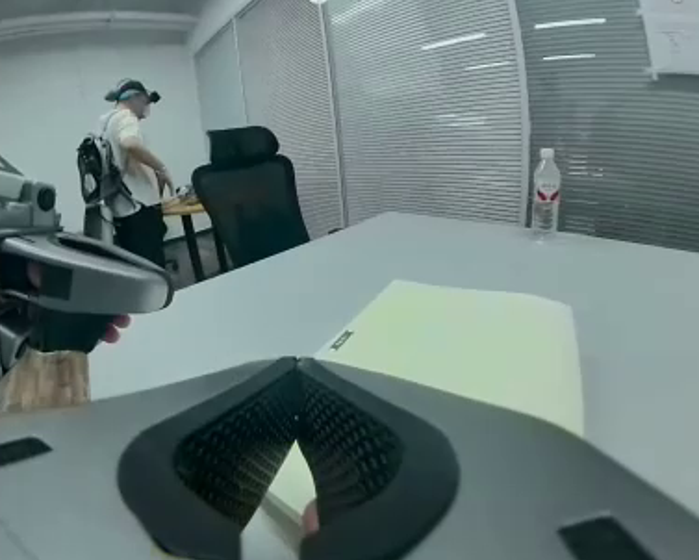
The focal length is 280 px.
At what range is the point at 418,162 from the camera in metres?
1.368

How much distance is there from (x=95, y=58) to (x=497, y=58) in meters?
3.645

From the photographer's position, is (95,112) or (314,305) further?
(95,112)

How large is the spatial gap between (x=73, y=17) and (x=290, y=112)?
241.7cm

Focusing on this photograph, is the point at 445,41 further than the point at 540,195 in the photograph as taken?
Yes

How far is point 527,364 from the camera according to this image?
0.827 ft

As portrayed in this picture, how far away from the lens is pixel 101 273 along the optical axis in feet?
0.384

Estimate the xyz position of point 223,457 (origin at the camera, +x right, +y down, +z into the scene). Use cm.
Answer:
(-3.3, 5.1, 6.9)

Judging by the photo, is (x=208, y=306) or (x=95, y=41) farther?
(x=95, y=41)

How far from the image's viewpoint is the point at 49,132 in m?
1.574

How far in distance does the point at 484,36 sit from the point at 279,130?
1.539 m

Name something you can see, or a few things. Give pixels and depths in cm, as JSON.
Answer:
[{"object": "folder", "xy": [475, 336], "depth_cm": 29.7}, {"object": "person", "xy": [128, 177], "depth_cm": 117.1}]

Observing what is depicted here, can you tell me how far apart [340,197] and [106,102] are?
278.3 centimetres

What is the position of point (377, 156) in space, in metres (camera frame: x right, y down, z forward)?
(0.174, -0.691, 1.496)

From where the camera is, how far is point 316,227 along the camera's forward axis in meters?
2.051

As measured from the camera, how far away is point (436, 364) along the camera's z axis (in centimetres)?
26.7

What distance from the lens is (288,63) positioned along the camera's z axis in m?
1.563

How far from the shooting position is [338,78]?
55.54 inches
